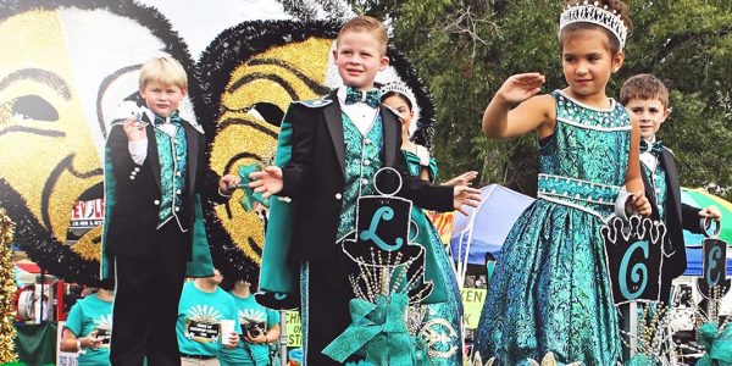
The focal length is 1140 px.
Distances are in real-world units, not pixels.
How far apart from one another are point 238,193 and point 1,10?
1.64m

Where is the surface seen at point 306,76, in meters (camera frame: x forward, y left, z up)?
(6.86, 0.35, 0.64)

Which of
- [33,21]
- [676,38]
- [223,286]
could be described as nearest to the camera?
[33,21]

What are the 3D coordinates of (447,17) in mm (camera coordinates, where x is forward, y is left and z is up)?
(16062, -1139, 2321)

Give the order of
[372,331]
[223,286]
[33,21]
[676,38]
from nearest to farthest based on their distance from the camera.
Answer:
[372,331] < [33,21] < [223,286] < [676,38]

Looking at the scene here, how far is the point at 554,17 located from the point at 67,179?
35.6 feet

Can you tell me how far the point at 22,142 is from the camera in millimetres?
5750

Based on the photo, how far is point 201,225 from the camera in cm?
541

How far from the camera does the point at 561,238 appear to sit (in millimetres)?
4527

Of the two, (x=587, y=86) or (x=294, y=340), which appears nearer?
(x=587, y=86)

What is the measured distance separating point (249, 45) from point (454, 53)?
9.62 m

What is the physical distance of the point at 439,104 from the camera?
603 inches

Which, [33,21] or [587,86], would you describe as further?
[33,21]

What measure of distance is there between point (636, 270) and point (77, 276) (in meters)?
2.84

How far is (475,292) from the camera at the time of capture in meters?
11.2

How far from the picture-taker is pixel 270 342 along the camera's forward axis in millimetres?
7859

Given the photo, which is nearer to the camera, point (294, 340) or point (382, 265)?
point (382, 265)

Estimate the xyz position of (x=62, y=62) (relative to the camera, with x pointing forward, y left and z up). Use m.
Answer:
(5.93, 1.57, 0.62)

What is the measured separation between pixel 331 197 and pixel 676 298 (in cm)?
579

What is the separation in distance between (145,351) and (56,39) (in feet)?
5.95

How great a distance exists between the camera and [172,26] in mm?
6164

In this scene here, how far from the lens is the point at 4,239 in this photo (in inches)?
231

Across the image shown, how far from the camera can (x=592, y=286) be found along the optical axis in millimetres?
4473
